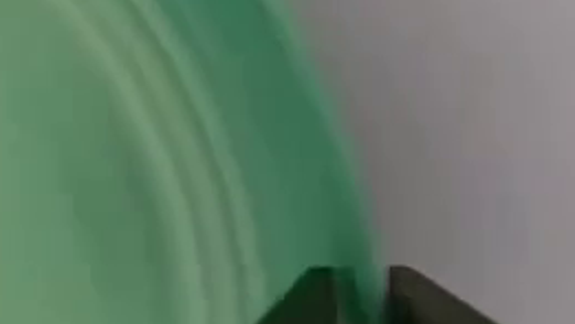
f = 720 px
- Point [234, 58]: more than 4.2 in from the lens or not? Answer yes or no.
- Yes.
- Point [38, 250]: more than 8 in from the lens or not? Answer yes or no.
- No.
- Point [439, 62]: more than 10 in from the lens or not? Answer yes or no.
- No.
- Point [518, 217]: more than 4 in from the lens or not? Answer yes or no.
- Yes.
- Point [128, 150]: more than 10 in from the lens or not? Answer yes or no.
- No.
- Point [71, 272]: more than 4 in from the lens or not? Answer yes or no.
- Yes.
